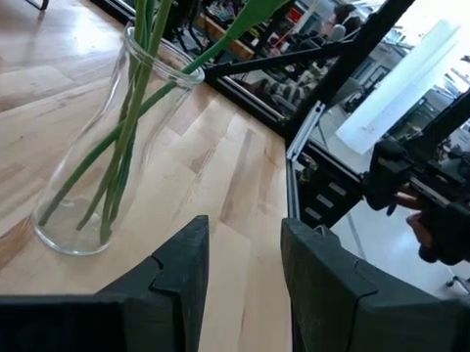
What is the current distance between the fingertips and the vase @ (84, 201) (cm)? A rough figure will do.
~13 cm

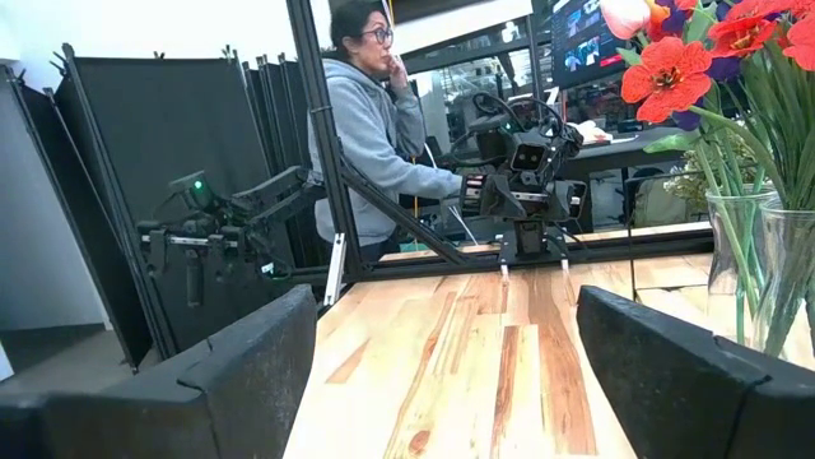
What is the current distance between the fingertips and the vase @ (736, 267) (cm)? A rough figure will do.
~31 cm

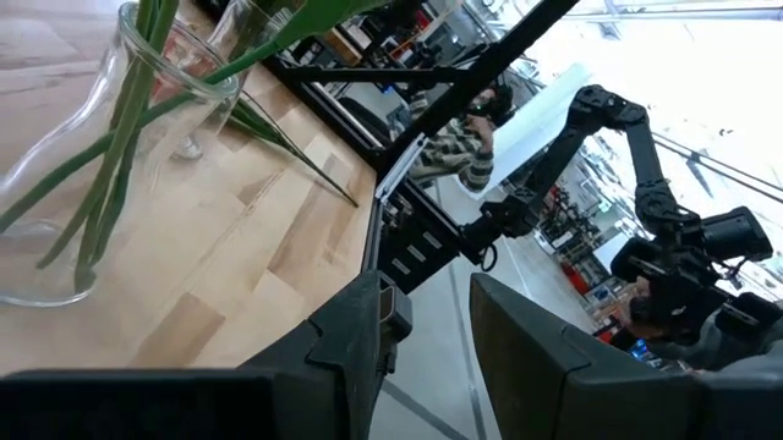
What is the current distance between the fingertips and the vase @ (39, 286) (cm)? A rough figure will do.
~20 cm

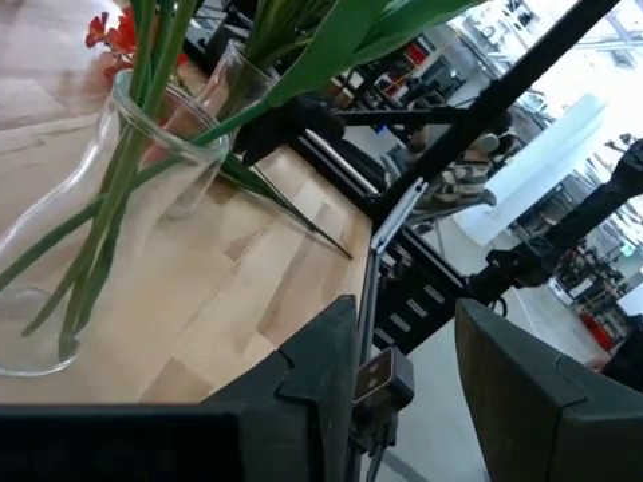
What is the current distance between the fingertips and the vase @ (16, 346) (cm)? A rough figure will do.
~20 cm

